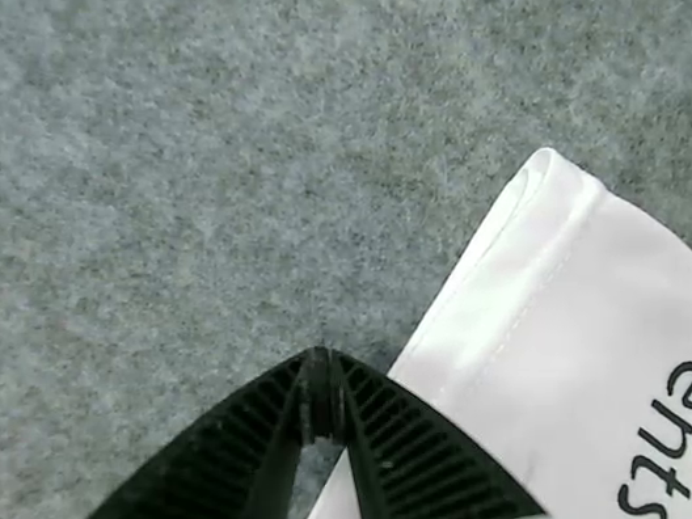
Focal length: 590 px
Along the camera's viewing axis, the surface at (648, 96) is 0.156 m out.
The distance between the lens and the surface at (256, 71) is 0.148 m.
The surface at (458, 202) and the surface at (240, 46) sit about 0.066 m from each other.
